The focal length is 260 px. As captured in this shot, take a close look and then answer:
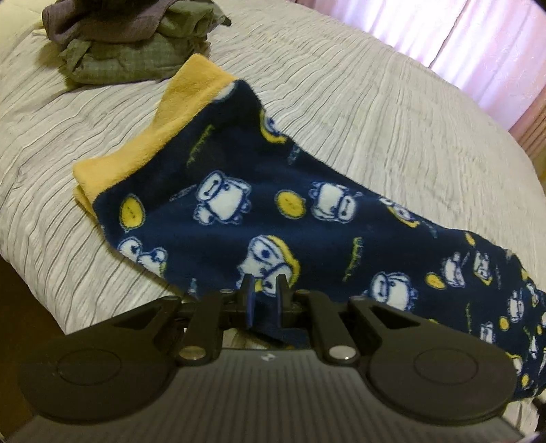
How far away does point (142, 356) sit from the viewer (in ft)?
0.18

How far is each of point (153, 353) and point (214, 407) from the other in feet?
0.08

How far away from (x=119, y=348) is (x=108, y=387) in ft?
0.05

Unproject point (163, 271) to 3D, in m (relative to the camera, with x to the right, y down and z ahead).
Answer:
(-0.086, 0.039, 0.187)

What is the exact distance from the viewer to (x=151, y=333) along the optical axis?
0.07m

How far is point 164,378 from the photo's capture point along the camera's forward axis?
4.8 centimetres

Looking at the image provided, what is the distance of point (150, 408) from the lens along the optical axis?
0.04 metres

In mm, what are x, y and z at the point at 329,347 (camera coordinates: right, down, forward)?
(16, 34, 63)

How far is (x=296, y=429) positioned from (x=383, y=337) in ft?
0.13

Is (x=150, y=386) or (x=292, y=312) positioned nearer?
(x=150, y=386)

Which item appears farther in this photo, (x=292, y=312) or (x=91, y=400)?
(x=292, y=312)

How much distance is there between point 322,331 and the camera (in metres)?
0.07

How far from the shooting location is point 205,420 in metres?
0.04

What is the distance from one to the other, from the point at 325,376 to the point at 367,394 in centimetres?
1.1

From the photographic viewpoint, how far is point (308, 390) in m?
0.05

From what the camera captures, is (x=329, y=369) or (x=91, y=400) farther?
(x=329, y=369)

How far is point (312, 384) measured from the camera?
0.05m

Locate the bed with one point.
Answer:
[375, 112]
